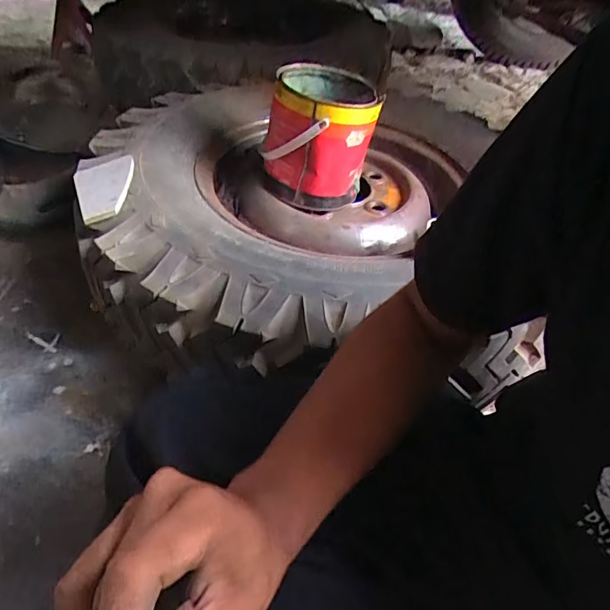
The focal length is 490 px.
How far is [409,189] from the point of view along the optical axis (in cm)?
81.1

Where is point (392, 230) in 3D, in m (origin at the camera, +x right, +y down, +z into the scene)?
(0.126, -0.107, 0.708)

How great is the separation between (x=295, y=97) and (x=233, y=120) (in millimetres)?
352

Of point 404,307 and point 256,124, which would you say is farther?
point 256,124

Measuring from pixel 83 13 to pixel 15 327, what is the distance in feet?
3.188

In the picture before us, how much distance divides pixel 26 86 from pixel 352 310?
108.6 cm

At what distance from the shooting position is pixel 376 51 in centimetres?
106.3

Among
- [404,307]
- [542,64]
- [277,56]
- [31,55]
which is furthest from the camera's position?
[542,64]

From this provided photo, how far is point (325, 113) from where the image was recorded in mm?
611

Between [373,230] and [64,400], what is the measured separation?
481 mm

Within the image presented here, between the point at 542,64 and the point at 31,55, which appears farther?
the point at 542,64

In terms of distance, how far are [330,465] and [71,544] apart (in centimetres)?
41.5

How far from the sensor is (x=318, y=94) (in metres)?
0.737

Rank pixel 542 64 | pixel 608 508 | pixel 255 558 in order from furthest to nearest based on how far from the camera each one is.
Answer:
pixel 542 64
pixel 608 508
pixel 255 558

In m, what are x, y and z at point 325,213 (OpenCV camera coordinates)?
(0.030, -0.135, 0.723)

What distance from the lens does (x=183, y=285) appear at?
537 millimetres

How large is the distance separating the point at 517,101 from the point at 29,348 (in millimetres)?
1491

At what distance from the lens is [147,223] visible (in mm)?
597

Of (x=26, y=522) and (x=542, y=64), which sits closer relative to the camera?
(x=26, y=522)

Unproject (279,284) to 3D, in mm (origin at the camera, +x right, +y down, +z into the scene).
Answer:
(-28, -22, 539)

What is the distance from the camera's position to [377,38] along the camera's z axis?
1.067 m

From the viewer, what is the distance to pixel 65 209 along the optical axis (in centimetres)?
81.1

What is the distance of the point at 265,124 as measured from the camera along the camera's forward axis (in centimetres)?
84.4
